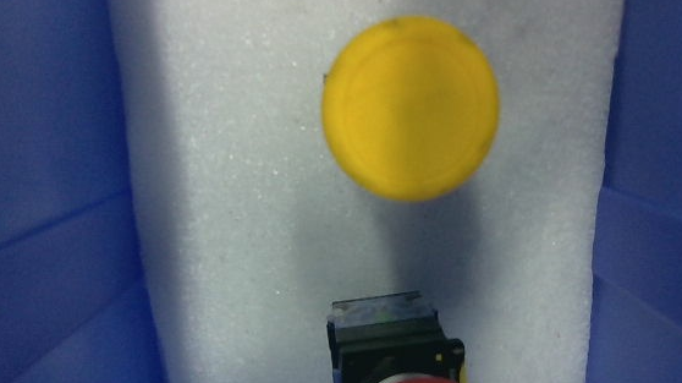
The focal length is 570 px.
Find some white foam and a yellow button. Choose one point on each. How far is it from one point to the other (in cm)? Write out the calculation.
White foam: pixel (258, 233), depth ≈ 20.2 cm
Yellow button: pixel (410, 98), depth ≈ 11.8 cm
Difference in the image plane ≈ 5.5 cm
Depth difference = 20.2 - 11.8 = 8.4 cm
Straight-line distance = sqrt(difference in the image plane^2 + depth difference^2) = sqrt(5.5^2 + 8.4^2) = 10.0 cm
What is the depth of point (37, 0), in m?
0.149
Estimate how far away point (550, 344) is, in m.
0.219
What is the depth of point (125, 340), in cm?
19.5
